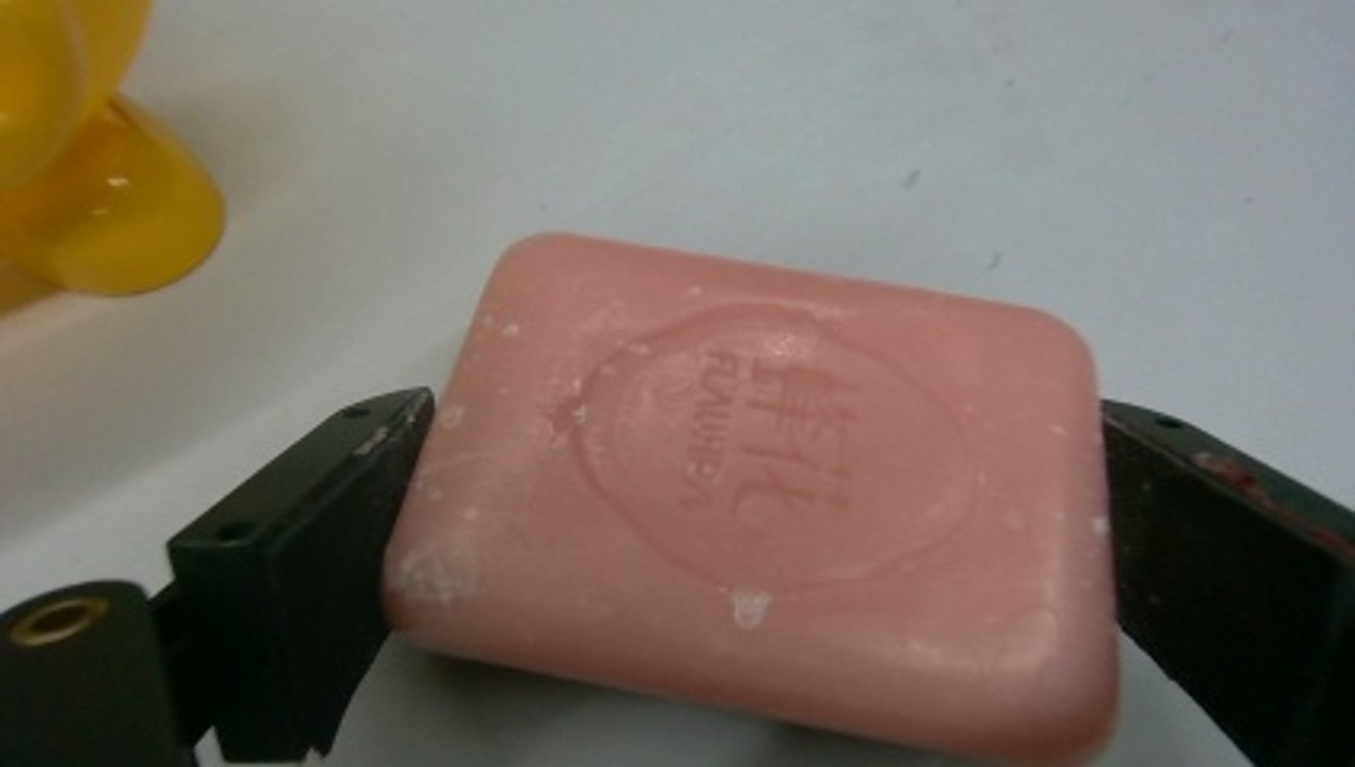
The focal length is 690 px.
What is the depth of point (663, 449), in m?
0.071
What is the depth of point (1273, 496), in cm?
6.4
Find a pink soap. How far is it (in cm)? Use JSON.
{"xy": [755, 509], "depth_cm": 6.8}
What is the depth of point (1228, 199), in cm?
12.9
